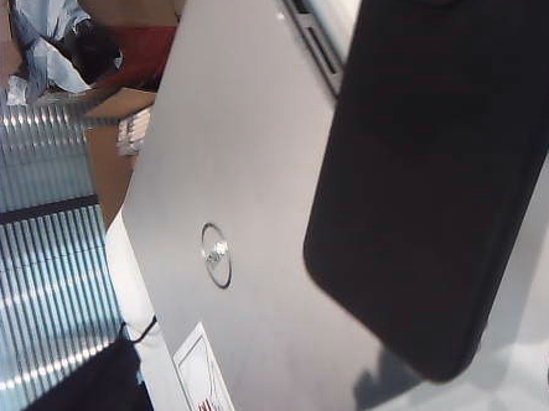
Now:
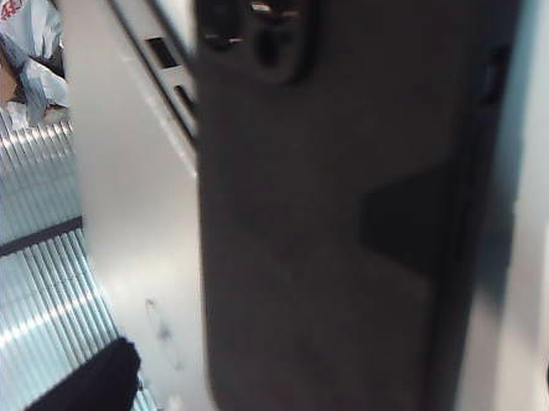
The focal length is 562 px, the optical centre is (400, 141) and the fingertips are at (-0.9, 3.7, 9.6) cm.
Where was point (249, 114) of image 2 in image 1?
[408, 29]
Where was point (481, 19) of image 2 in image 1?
out of view
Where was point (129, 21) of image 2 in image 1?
out of view
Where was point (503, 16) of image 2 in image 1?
out of view
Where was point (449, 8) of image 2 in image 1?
out of view
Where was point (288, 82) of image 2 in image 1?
[449, 4]
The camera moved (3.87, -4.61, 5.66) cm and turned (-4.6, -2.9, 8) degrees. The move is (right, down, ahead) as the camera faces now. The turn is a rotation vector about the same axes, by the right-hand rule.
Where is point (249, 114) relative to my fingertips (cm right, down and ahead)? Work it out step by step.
Match in image 1: (408, 29)
Lens distortion: small
Without the rotation = (408, 29) rotated by (4.6, 2.9, -8) degrees = (418, -21)
Shift in x = 418 - 249 = 169 px
Pixels from centre = 418 - 400 = 18 px
Depth = (focal length × move right - pixels from centre × move ahead) / shift = (562 × 3.87 - 18 × 5.66) / 169 = (2174.94 - 101.88) / 169 = 2073.06 / 169 = 12.3 cm
Right of the camera = (x - centre x) × depth / focal length = (249 - 400) × 12.3 / 562 = -3.3 cm
Down from the camera = (y - centre y) × depth / focal length = (114 - 141) × 12.3 / 562 = -0.6 cm
Offset = (right, down, depth) - fingertips = (-3.3, -0.6, 12.3) - (-0.9, 3.7, 9.6) = (-2.4, -4.3, 2.7) cm
Is that point where the fingertips would close? no
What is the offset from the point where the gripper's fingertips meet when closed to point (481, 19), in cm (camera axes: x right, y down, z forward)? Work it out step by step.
Match in image 1: out of view, so can't triangulate
Estimated depth ≈ 8.1 cm
Right of the camera = (x - centre x) × depth / focal length = (481 - 400) × 8.1 / 562 = 1.2 cm
Down from the camera = (y - centre y) × depth / focal length = (19 - 141) × 8.1 / 562 = -1.8 cm
Offset = (right, down, depth) - fingertips = (1.2, -1.8, 8.1) - (-0.9, 3.7, 9.6) = (2.1, -5.5, -1.5) cm
Is that point where the fingertips would close? no
